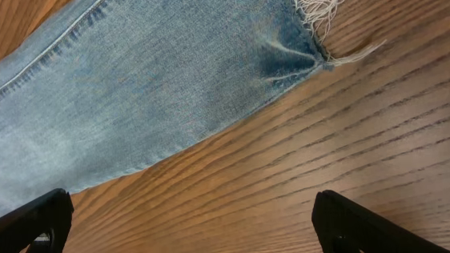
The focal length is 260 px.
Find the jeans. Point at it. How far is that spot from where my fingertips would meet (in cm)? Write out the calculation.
Where the fingertips would meet: pixel (191, 203), depth ≈ 9.5 cm
Jeans: pixel (179, 46), depth ≈ 18.5 cm
Forward = object depth - fingertip depth = 18.5 - 9.5 = 9.0 cm
Right of the fingertips ≈ -0.9 cm
Down from the fingertips ≈ -7.9 cm
Distance = √(forward² + right² + down²) = √(9.0² + (-0.9)² + (-7.9)²) = 12.0 cm
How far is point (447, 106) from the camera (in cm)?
13.6
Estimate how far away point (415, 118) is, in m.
0.14
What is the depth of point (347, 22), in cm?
13.9
